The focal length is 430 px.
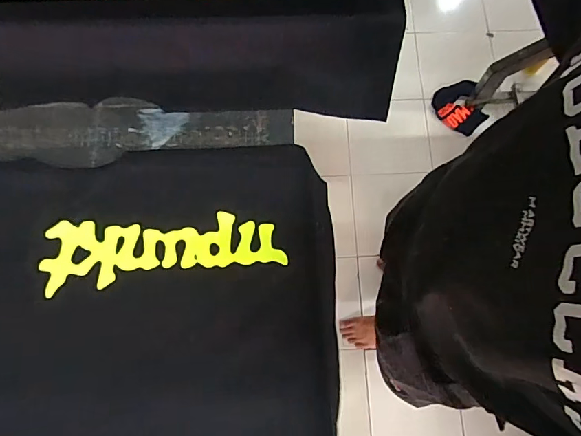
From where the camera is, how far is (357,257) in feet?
4.94

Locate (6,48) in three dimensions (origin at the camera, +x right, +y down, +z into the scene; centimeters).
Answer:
(-42.8, -25.6, 65.8)

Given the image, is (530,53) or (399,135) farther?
(399,135)

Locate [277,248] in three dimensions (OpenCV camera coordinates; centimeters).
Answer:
(-1.8, 4.4, 61.3)

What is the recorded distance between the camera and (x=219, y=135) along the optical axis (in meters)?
0.68

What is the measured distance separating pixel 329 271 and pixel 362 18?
1.260 ft

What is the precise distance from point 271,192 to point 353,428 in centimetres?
106.2

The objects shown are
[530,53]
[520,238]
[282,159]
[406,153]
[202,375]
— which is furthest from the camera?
[406,153]

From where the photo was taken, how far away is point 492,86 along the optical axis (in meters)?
1.58

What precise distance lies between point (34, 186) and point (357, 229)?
1081 millimetres

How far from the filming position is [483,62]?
1.71 m

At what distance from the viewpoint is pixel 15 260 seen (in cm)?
61.2

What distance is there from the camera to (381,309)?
26.79 inches

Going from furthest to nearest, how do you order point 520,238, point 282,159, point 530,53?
point 530,53, point 282,159, point 520,238

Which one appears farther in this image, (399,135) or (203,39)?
(399,135)

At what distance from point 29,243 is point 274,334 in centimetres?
37.2

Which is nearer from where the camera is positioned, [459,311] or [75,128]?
[459,311]

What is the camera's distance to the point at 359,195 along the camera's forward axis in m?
1.53

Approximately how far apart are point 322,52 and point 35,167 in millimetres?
476

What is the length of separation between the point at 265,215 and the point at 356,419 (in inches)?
41.20

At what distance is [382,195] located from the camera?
153.3 centimetres

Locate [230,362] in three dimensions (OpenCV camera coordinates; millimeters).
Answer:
(-83, 200, 595)

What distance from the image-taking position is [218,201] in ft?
2.07
